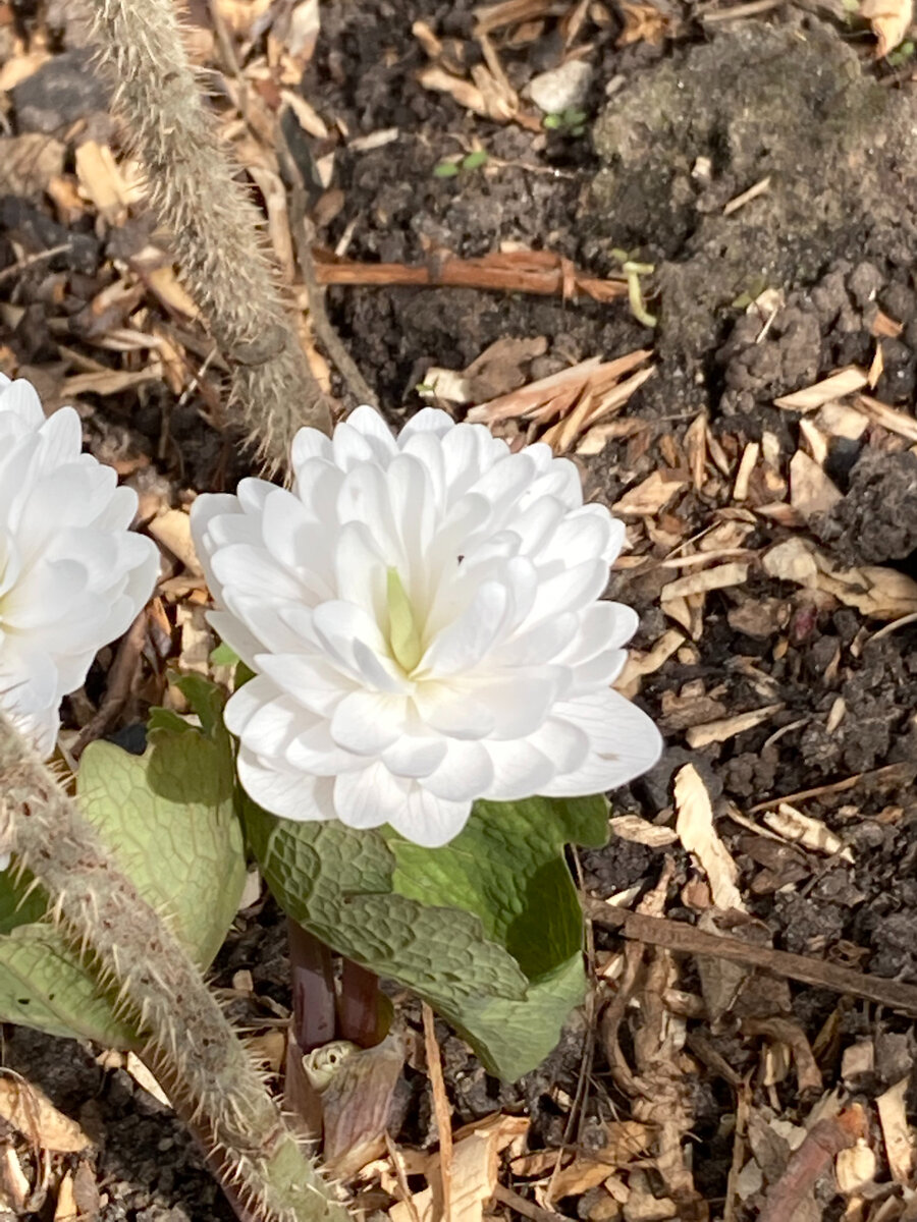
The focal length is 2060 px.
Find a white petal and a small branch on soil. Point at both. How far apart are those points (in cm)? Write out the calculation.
White petal: pixel (607, 744), depth ≈ 20.5 cm
Small branch on soil: pixel (478, 275), depth ≈ 34.7 cm
Offset in the image plane ≈ 7.1 cm
Depth offset = 34.7 - 20.5 = 14.2 cm
Distance = √(offset in the image plane² + depth offset²) = √(7.1² + 14.2²) = 15.9 cm
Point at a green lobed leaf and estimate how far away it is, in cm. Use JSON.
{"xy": [451, 914], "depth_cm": 20.6}
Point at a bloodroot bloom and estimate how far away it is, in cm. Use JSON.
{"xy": [422, 627], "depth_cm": 21.3}
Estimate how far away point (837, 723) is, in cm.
29.2
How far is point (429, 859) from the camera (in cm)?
23.1
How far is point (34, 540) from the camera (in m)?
0.21
